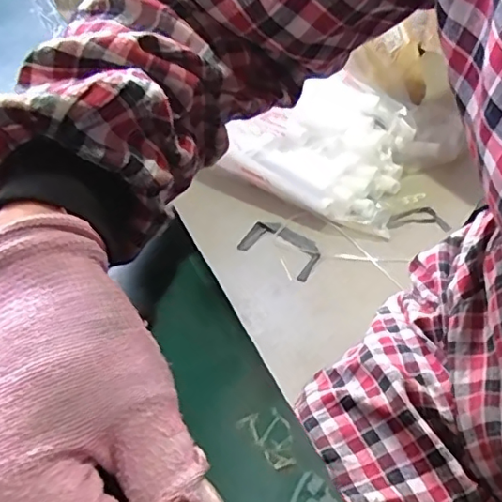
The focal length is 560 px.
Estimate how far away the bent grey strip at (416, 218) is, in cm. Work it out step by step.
Endpoints: (387, 222), (452, 228)
Real span ≈ 16.1 cm
Span in pixels = √((452 − 387)² + (228 − 222)²) = 65 px
Depth = focal length × real span ÷ span in pixels = 560 × 16.1 ÷ 65 = 138.7 cm
